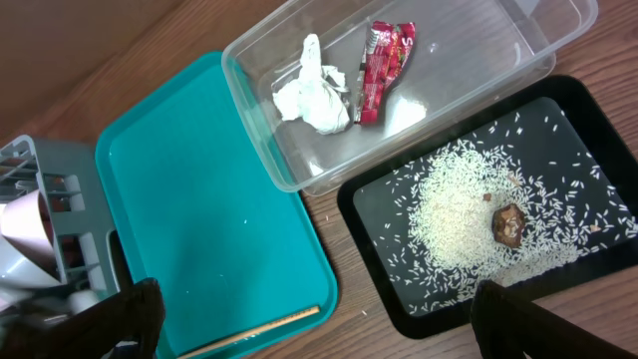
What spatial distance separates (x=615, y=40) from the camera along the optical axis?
1.076 ft

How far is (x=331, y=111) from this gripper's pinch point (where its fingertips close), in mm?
312

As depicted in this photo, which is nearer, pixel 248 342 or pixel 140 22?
pixel 248 342

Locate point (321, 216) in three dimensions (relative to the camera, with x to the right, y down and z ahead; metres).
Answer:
(0.006, 0.050, 0.420)

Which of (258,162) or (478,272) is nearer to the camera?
(478,272)

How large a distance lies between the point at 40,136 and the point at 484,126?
76.1 cm

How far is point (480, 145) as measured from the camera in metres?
0.361

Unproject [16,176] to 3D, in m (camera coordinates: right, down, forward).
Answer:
(-0.498, -0.003, 0.532)

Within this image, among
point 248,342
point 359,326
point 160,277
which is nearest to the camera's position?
point 359,326

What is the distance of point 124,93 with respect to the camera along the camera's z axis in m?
0.550

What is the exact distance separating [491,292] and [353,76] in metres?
0.362

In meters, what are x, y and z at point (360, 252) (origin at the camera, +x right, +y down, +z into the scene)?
(0.053, 0.091, 0.393)

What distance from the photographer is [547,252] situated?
13.12 inches

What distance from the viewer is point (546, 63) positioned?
32.7cm

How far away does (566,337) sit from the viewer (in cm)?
6.1

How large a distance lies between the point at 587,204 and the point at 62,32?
0.724 meters

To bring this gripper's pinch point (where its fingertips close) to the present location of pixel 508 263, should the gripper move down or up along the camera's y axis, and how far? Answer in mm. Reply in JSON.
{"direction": "down", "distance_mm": 57}

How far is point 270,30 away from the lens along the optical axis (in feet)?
1.180

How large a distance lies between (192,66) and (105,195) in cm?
25.8

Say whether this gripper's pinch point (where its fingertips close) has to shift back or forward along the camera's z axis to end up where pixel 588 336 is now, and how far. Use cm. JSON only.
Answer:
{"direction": "back", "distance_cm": 3.3}

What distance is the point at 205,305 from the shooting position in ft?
1.533

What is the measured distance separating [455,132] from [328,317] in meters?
0.267

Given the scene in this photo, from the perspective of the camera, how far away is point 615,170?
315 mm

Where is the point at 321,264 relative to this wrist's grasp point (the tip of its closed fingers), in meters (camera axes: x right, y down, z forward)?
(0.007, 0.076, 0.319)

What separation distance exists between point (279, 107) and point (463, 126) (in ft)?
0.746

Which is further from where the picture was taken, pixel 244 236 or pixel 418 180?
pixel 244 236

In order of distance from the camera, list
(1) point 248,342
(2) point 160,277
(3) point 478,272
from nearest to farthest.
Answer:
(3) point 478,272 → (1) point 248,342 → (2) point 160,277
